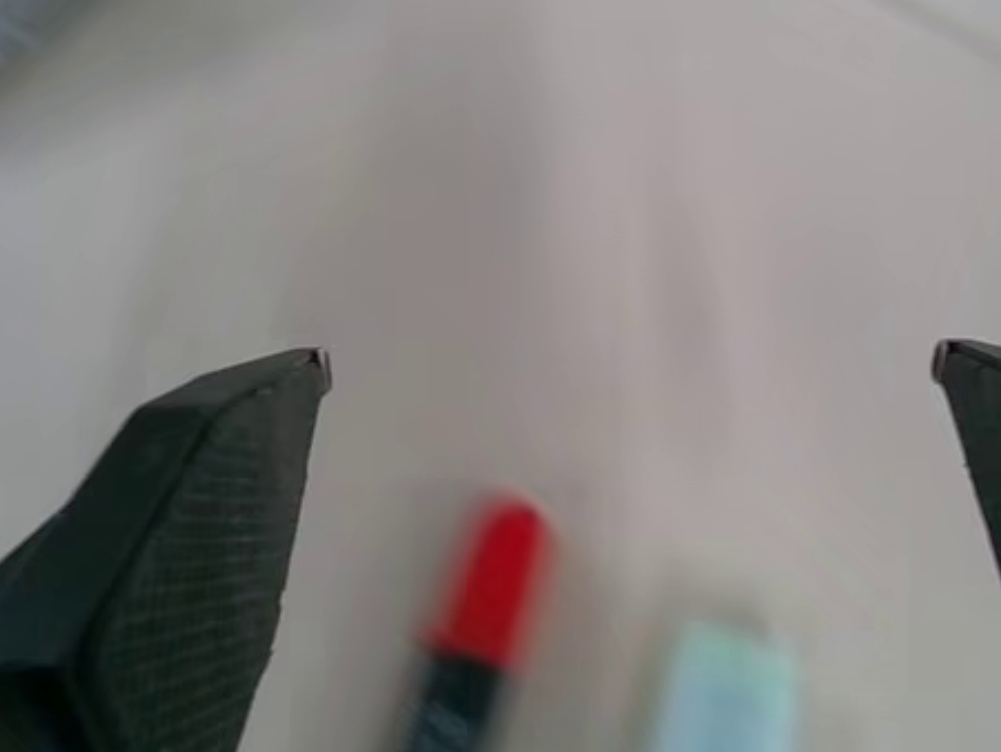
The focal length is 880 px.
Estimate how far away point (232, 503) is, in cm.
7.6
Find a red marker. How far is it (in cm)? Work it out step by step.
Pixel: (468, 690)
Opposite edges: (427, 660), (501, 684)
Apparent size = √((501 − 427)² + (684 − 660)²) = 78 px
True size ≈ 1.5 cm
Distance = focal length × true size / apparent size = 880 × 1.5 / 78 = 16.9 cm
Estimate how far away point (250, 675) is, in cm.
8.0
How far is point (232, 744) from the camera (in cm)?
7.6
